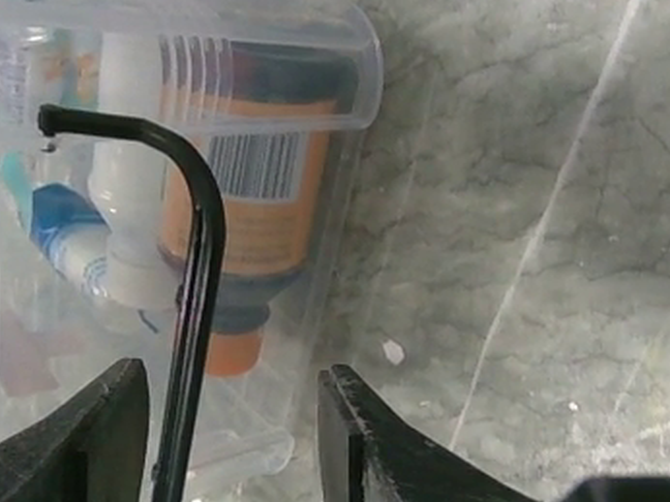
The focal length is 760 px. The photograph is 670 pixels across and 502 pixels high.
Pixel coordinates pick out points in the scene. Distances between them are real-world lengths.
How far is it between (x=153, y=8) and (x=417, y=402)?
0.401ft

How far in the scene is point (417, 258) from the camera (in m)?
0.21

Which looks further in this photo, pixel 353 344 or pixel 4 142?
pixel 353 344

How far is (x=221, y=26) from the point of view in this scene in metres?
0.18

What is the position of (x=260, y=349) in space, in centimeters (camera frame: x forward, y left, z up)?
(26.5, 2.6, -3.5)

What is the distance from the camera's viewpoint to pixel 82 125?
0.14m

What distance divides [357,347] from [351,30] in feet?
0.29

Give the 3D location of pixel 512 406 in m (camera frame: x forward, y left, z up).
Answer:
(0.188, -0.043, -0.038)

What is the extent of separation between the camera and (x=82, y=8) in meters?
0.15

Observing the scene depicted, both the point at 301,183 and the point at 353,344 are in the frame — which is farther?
the point at 353,344

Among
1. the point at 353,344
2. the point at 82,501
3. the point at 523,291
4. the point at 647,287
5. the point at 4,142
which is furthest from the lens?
the point at 353,344

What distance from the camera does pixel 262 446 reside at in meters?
0.26

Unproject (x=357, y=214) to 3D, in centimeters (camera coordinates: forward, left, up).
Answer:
(22.2, -0.6, 1.0)

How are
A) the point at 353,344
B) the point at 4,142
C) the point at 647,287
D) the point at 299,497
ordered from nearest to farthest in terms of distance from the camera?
1. the point at 4,142
2. the point at 647,287
3. the point at 353,344
4. the point at 299,497

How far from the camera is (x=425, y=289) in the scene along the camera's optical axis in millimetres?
206

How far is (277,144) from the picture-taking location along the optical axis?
0.20 m

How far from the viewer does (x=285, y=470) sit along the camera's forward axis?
0.26 meters

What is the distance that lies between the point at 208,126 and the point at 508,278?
80 millimetres

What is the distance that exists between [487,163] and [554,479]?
76mm

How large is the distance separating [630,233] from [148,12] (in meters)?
0.11

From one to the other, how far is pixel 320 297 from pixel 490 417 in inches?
2.67

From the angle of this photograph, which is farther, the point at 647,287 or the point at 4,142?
the point at 647,287

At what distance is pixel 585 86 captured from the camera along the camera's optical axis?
0.17 metres
